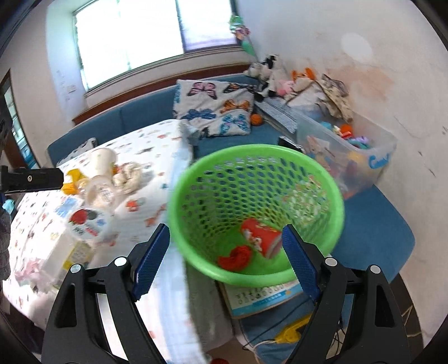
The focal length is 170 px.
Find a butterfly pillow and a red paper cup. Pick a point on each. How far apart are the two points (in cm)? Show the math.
Butterfly pillow: at (218, 107), depth ≈ 112.9 cm
Red paper cup: at (265, 239), depth ≈ 37.0 cm
Offset in the image plane ≈ 65.5 cm
Depth offset = 112.9 - 37.0 = 75.9 cm
Distance = sqrt(offset in the image plane^2 + depth offset^2) = sqrt(65.5^2 + 75.9^2) = 100.3 cm
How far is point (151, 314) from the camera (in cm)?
13.5
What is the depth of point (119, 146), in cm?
50.9
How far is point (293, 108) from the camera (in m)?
0.684
